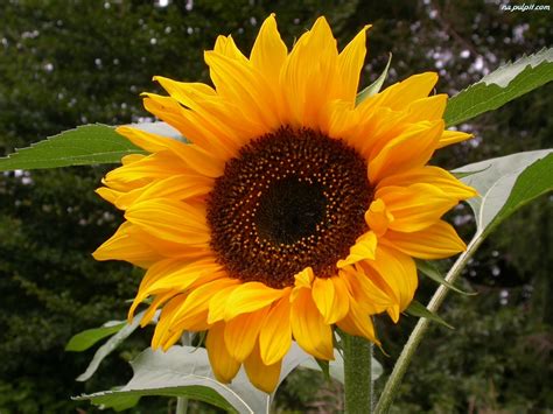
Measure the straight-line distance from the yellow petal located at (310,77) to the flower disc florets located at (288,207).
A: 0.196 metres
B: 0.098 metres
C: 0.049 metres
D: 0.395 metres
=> B
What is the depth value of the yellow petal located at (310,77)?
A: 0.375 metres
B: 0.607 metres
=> B
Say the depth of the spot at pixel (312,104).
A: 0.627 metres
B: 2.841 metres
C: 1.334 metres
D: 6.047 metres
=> A
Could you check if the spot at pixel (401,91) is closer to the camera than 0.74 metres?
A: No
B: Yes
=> B
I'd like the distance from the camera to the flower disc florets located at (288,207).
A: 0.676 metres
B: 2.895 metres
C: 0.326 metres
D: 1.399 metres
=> A
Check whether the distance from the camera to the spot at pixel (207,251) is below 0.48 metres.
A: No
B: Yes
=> A
